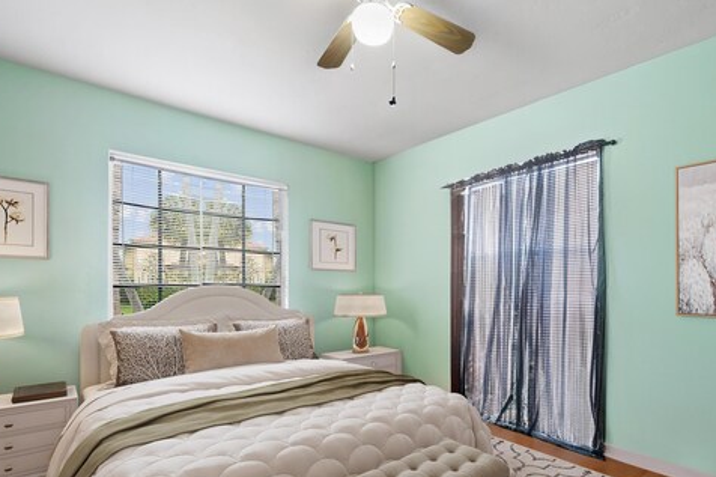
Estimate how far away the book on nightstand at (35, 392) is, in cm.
253.6
